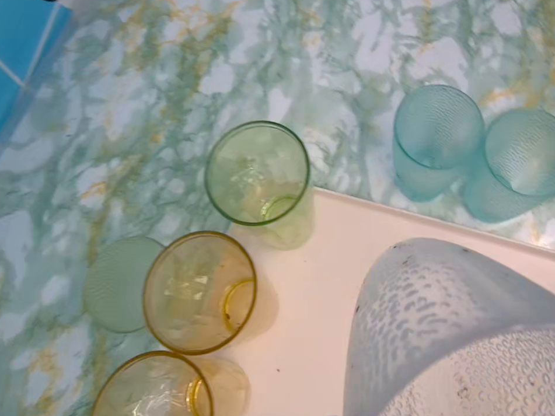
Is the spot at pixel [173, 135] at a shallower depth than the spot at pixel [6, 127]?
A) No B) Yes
B)
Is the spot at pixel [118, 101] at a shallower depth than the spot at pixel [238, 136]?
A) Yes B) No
B)
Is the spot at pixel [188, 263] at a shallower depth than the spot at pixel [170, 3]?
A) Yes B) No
A)
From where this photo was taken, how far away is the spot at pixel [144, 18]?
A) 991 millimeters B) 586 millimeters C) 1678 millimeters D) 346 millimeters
B)
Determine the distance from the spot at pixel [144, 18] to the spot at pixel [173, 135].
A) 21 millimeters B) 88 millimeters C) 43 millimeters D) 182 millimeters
D)
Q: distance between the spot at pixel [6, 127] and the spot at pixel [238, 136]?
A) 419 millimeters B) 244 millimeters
A)
